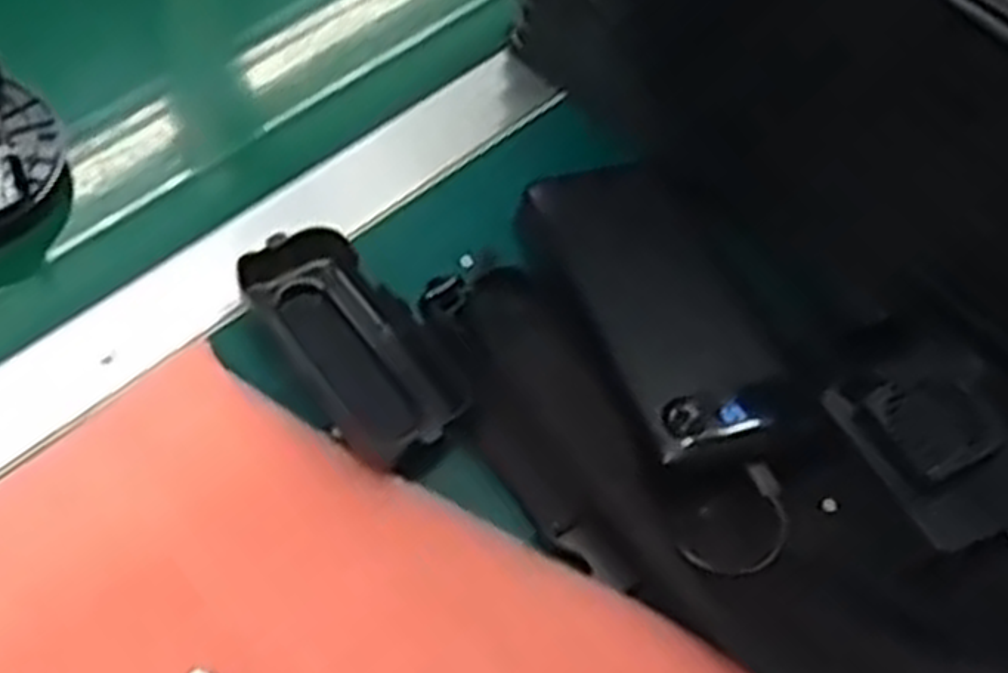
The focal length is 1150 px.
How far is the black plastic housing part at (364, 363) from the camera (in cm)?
47.4
